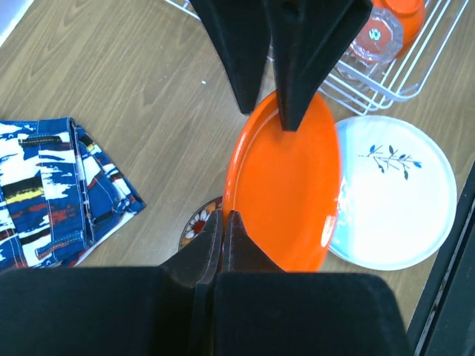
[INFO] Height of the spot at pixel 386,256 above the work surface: 20 mm
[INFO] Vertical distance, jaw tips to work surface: 254 mm
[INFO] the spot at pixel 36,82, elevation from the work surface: 0 mm
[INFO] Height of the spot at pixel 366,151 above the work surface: 17 mm
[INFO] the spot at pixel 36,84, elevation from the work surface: 0 mm
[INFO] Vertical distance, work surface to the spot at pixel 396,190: 16 mm
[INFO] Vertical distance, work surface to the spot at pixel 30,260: 40 mm
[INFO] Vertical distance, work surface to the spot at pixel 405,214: 15 mm
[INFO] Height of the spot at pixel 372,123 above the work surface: 17 mm
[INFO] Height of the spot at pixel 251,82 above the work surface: 233 mm
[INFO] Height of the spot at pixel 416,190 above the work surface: 18 mm
